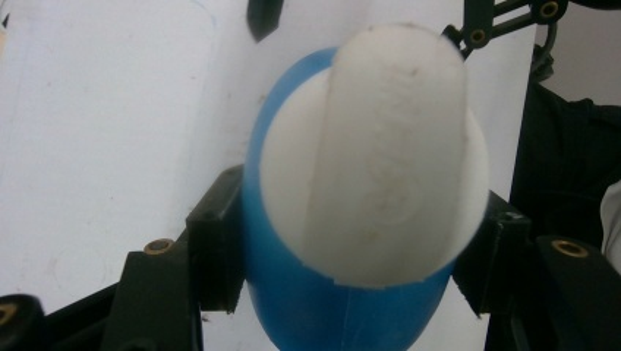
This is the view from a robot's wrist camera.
**So how far away from us is the bottle at (321, 307) in this picture?**
Roughly 7.3 cm.

**Depth of the white cap at (374, 154) from the viewer?**
The white cap at (374, 154) sits about 5.7 cm away.

**If I drew a straight line from the white cap at (374, 154) to pixel (352, 231), how long would it be?**
About 1.5 cm.

**How far back from the lens is pixel (158, 185)?**
Around 30.0 cm.

**Can you see whether pixel (72, 129) or pixel (223, 266) is farther from the camera?**
Pixel (72, 129) sits farther back.

**How far off is the bottle at (321, 307) from pixel (223, 266)?**
The distance is about 2.5 cm.

**What distance separates pixel (158, 185) from pixel (72, 129)?**
Looks like 10.1 cm.

